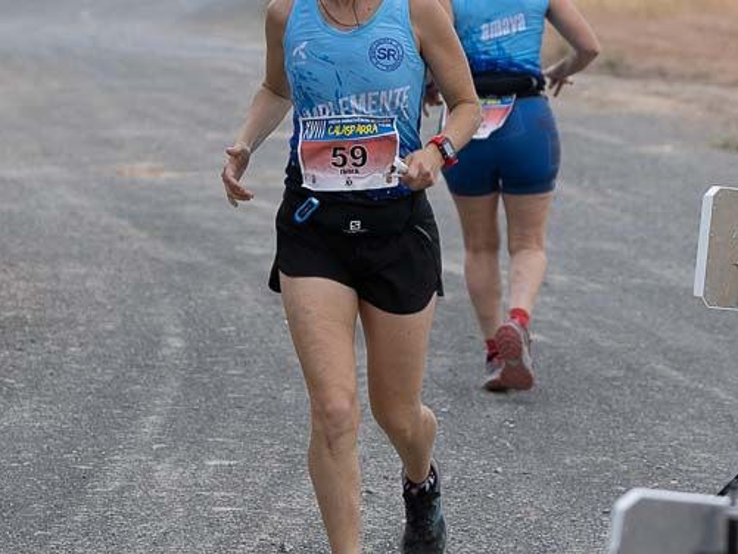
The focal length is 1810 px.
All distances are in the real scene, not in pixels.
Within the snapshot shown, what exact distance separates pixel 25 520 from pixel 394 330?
1708mm

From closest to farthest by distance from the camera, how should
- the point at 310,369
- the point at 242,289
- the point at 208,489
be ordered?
the point at 310,369 < the point at 208,489 < the point at 242,289

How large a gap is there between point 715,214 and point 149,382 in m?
3.31

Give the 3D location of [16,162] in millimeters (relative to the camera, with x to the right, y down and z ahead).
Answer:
(-2974, -965, 15274)

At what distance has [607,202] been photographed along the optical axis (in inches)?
523

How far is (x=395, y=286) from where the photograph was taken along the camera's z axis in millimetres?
4694

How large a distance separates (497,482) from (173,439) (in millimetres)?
1297

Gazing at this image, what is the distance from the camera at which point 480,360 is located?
8198mm

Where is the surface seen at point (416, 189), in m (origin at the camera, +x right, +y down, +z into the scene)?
(0.12, -0.22, 4.58)

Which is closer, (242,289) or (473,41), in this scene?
(473,41)

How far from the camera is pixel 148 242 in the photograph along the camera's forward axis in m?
11.3

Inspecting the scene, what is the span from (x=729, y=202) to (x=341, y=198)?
121 centimetres

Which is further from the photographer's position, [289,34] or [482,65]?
[482,65]

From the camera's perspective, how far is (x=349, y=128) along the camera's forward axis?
462cm

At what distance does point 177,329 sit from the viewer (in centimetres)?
883

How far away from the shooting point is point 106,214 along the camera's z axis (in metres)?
12.5

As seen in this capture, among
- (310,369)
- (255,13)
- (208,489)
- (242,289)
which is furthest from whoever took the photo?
(255,13)

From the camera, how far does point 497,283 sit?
7769 millimetres

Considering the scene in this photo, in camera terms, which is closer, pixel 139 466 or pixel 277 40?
pixel 277 40

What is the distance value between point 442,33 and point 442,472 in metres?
2.14

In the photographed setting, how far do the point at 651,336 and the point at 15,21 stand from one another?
1217 inches

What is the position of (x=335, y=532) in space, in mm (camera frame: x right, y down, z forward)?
(-88, 667, 4782)

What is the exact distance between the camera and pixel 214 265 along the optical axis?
1053cm
